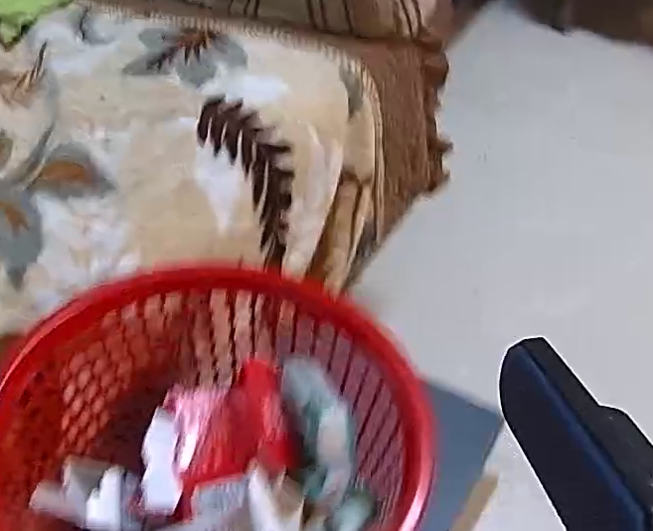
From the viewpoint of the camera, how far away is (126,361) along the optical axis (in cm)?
33.2

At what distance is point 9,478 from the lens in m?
0.246

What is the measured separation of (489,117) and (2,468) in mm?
1204

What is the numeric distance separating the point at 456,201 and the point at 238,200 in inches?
28.57

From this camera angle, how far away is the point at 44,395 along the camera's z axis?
28.5 cm

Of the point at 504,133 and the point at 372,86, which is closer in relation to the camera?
the point at 372,86

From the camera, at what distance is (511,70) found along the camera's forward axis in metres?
1.424

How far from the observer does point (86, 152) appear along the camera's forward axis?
40.1cm

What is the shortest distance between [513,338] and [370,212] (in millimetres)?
401

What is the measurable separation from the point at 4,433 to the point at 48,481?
0.049 metres

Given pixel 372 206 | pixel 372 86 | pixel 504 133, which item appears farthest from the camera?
pixel 504 133

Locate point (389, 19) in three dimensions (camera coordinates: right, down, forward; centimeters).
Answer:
(6.3, -22.8, 53.9)

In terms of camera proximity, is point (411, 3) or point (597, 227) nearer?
point (411, 3)

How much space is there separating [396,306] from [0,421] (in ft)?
2.302

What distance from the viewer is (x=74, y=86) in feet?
1.533

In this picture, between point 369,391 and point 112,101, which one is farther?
point 112,101

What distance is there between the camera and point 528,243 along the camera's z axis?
100.0cm

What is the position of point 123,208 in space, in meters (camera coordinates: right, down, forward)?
(-0.128, -0.035, 0.371)

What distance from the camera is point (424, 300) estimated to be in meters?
0.913

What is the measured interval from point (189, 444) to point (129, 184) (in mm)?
175

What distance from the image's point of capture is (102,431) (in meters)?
0.334

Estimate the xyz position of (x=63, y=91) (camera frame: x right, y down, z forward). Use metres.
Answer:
(-0.217, -0.140, 0.455)

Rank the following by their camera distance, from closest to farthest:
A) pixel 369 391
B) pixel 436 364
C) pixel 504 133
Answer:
pixel 369 391, pixel 436 364, pixel 504 133
